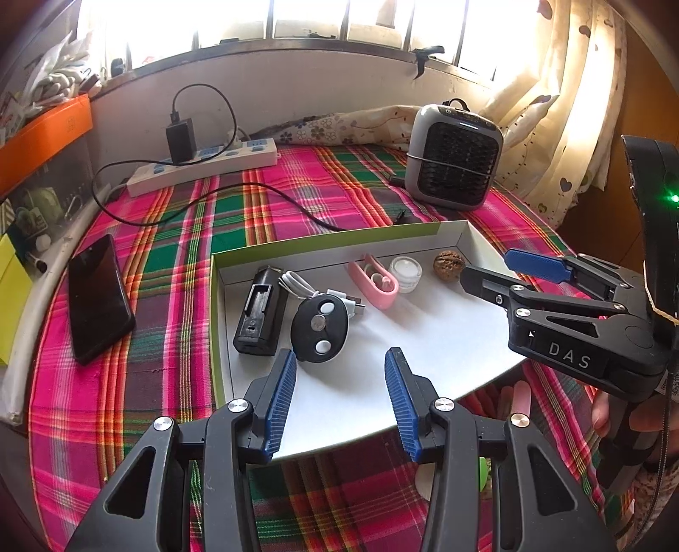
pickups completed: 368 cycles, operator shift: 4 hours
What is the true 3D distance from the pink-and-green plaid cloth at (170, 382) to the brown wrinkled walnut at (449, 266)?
23.9 cm
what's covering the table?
a colorful plaid cloth
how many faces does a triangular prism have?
a triangular prism has five faces.
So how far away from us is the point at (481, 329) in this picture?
19.5 cm
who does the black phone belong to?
i can't tell who owns the phone from a photo.
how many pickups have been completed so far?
368 pickup cycles have been completed.
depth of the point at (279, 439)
7.5 cm
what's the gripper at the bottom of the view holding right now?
it's not holding anything, its jaws are open and empty.
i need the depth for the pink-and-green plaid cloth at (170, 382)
14.6 cm
